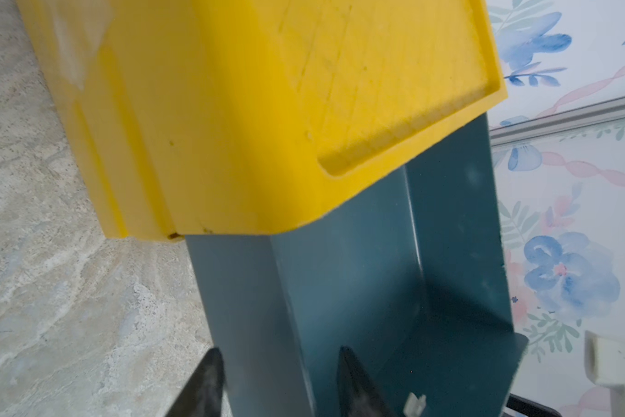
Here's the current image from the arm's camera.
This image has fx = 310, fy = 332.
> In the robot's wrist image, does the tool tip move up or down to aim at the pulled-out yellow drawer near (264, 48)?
up
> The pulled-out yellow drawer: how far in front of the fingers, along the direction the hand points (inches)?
0.2
